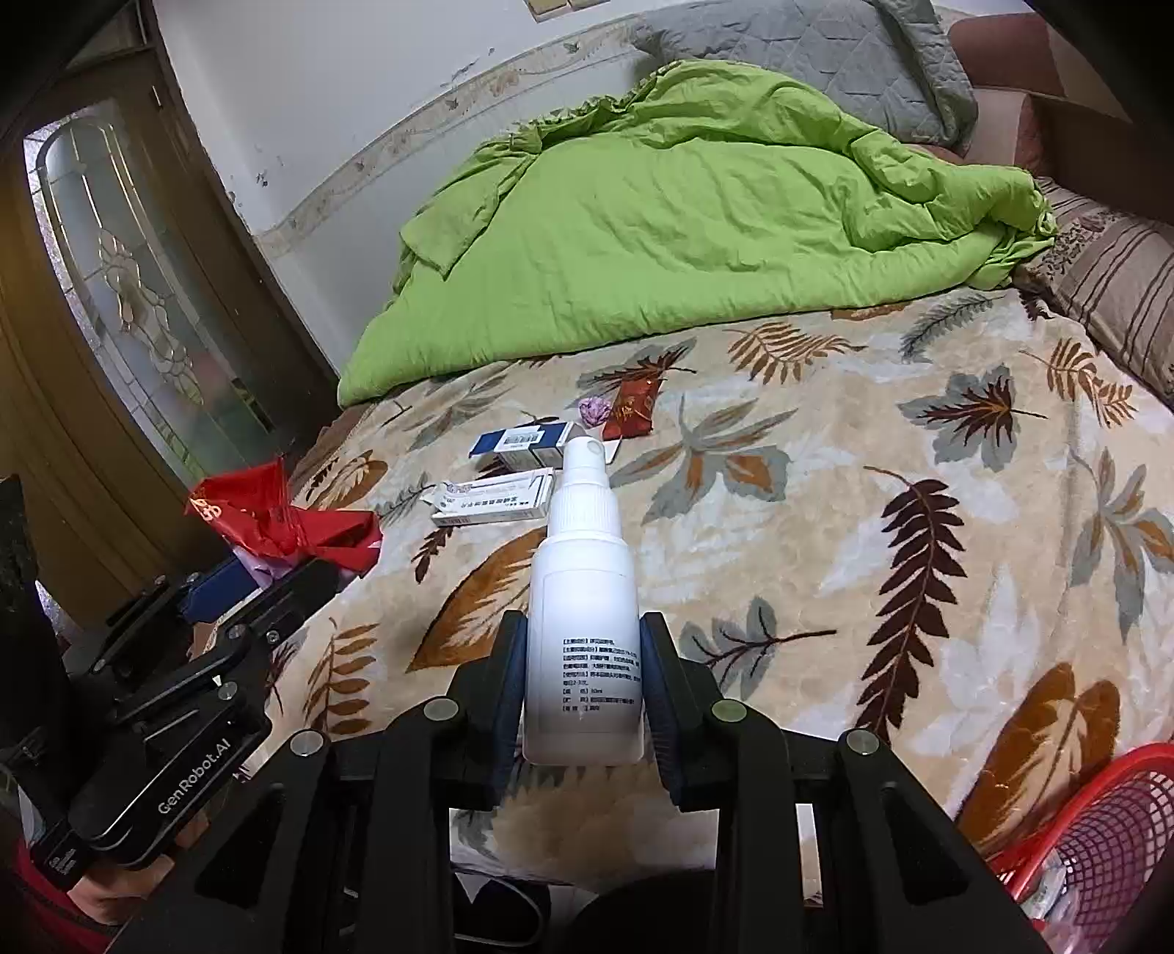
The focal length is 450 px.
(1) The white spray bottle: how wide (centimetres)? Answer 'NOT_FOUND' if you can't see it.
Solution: 2.8
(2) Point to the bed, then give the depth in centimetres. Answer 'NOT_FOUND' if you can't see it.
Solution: (881, 588), 20.8 cm
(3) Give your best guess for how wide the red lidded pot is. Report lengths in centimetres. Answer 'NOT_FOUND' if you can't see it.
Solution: NOT_FOUND
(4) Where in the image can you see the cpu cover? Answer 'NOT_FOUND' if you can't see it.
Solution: NOT_FOUND
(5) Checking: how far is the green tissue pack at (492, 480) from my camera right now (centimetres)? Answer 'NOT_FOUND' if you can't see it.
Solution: NOT_FOUND
